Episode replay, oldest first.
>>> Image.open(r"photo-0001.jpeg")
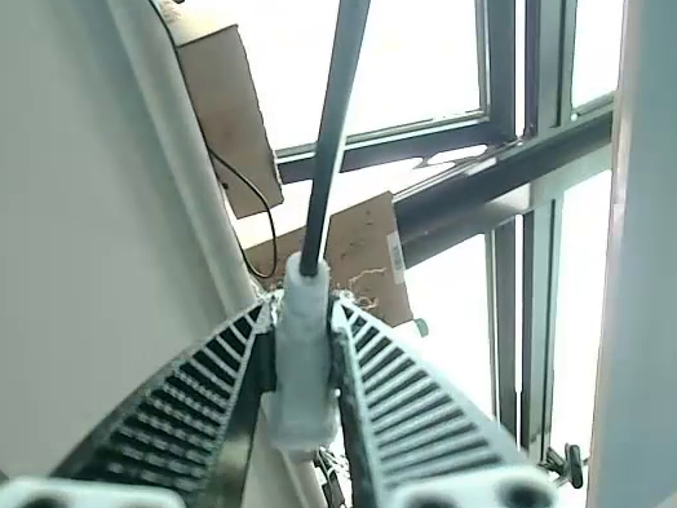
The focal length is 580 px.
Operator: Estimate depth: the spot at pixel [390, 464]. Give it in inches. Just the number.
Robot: 3.3
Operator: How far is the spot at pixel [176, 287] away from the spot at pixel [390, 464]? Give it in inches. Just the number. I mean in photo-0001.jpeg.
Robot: 18.4
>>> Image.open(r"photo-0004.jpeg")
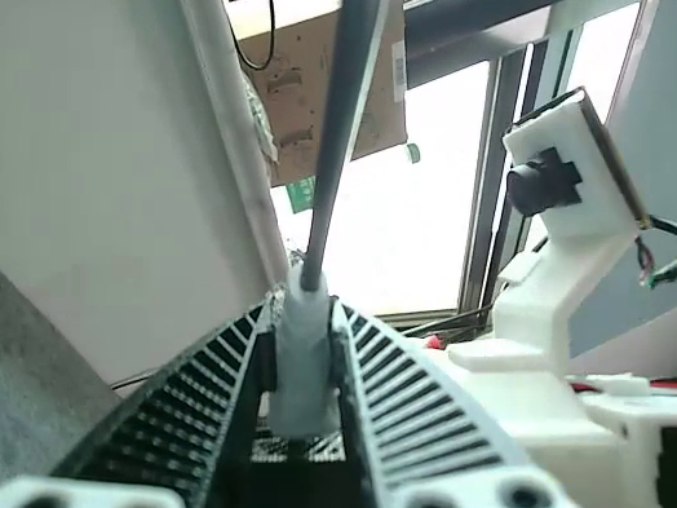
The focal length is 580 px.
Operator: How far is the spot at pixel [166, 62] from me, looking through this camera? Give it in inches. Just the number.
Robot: 18.4
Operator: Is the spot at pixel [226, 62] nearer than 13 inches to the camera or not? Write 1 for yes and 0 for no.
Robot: 0
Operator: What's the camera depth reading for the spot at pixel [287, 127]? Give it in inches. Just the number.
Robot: 24.6
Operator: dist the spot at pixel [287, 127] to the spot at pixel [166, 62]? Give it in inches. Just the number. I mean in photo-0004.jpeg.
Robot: 7.1
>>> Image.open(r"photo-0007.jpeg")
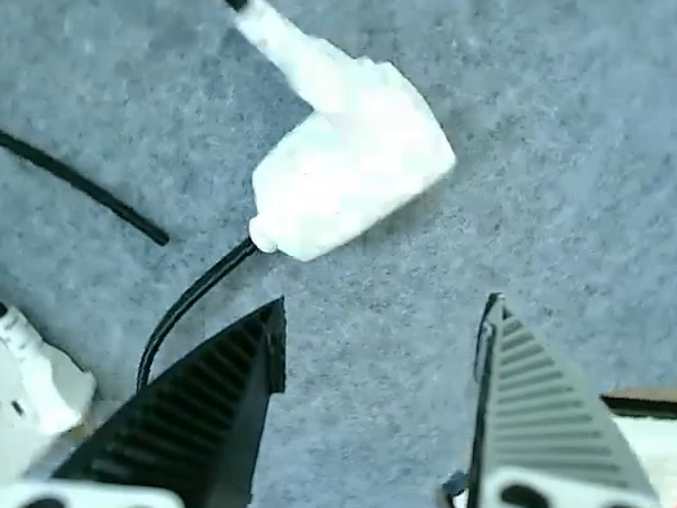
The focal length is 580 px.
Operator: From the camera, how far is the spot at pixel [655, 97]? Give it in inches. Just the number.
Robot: 6.4
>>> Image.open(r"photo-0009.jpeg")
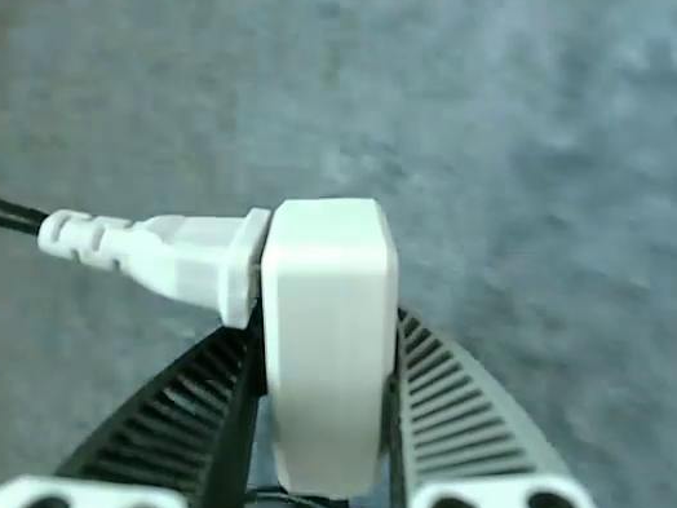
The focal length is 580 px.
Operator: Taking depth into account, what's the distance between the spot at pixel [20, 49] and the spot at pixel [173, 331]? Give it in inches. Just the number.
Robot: 4.6
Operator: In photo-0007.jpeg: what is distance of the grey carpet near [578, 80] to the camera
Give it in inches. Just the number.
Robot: 6.3
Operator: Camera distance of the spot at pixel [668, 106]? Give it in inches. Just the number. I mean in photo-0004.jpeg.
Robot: 33.2
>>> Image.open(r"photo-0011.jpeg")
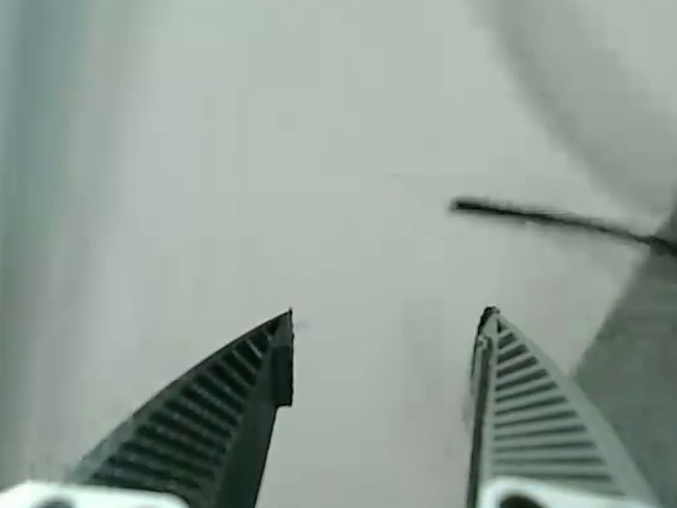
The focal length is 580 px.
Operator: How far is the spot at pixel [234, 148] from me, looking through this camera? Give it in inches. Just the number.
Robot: 8.9
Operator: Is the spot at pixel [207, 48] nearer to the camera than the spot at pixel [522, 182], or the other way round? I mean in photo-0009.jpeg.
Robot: spot at pixel [522, 182]
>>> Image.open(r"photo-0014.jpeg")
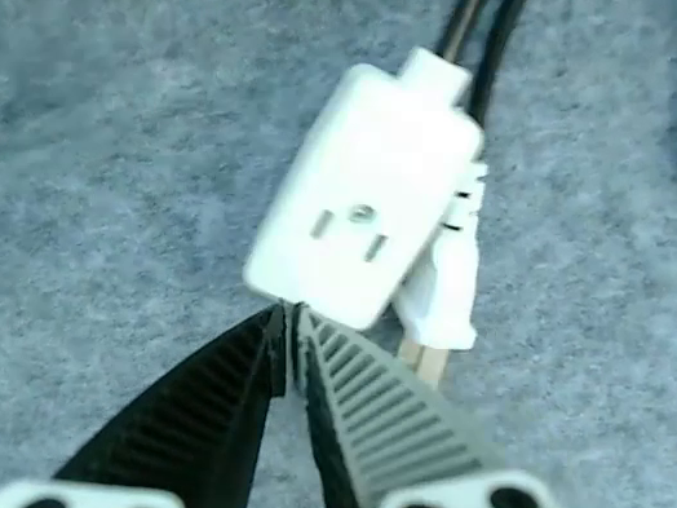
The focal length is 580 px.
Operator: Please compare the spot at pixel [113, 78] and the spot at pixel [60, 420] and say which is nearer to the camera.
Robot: spot at pixel [113, 78]
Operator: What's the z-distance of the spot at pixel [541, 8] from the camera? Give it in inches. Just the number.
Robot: 4.6
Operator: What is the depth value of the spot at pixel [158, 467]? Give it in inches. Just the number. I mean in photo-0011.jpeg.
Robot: 3.3
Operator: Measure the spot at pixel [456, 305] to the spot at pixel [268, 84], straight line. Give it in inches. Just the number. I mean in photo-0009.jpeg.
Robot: 3.0
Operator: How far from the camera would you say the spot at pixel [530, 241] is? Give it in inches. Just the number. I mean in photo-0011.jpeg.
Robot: 9.3
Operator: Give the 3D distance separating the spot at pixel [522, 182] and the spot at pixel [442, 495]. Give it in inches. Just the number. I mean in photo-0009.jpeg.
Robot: 2.9
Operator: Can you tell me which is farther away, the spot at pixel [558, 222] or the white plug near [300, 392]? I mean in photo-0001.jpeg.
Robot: spot at pixel [558, 222]
